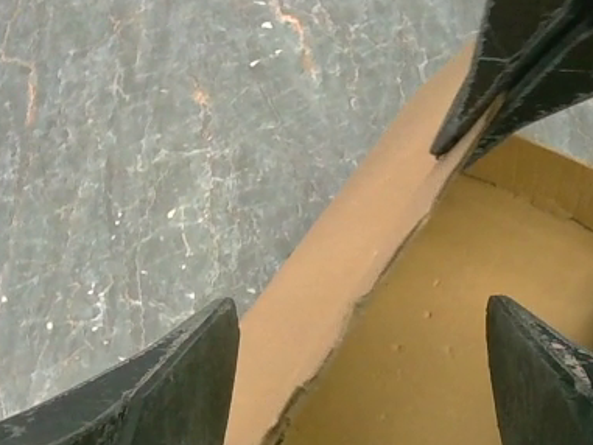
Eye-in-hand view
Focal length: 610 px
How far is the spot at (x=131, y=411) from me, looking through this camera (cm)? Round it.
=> ~9 cm
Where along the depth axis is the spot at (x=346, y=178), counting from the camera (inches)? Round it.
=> ~19 in
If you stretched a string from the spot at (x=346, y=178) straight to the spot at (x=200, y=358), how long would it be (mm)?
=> ~366 mm
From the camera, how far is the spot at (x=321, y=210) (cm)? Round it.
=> ~46 cm
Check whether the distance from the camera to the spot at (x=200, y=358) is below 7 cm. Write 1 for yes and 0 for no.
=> 0
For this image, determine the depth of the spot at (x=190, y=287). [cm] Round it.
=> ~46 cm
